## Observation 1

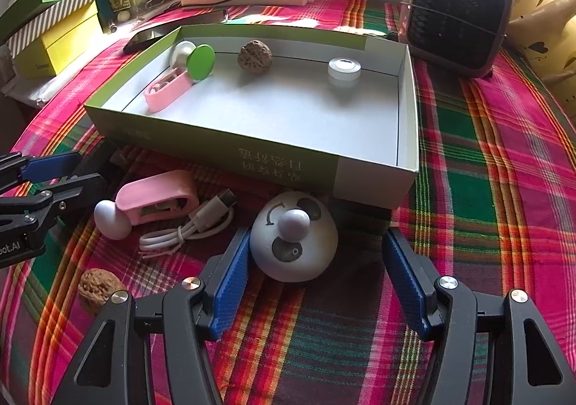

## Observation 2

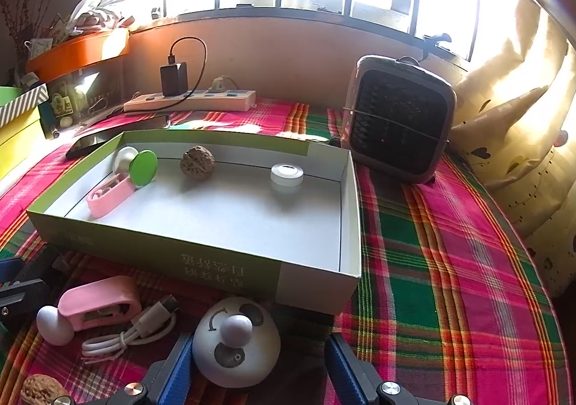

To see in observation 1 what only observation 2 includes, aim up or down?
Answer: Up
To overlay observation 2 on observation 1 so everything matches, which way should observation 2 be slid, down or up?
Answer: Up
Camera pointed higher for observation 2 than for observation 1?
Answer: Yes
